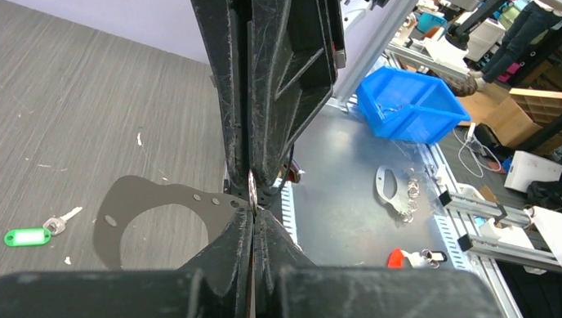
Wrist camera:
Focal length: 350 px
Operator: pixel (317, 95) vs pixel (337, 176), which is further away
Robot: Pixel (337, 176)
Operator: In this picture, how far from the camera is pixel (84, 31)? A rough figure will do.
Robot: 28 in
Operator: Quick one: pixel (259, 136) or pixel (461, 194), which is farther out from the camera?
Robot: Pixel (461, 194)
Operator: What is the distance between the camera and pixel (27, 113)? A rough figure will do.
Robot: 21 in
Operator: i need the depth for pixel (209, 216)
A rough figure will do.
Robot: 21 in
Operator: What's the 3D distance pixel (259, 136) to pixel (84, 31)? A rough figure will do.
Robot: 29 in
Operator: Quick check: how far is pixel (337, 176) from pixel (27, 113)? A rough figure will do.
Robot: 22 in
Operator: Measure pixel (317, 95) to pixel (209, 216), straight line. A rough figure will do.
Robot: 16 in
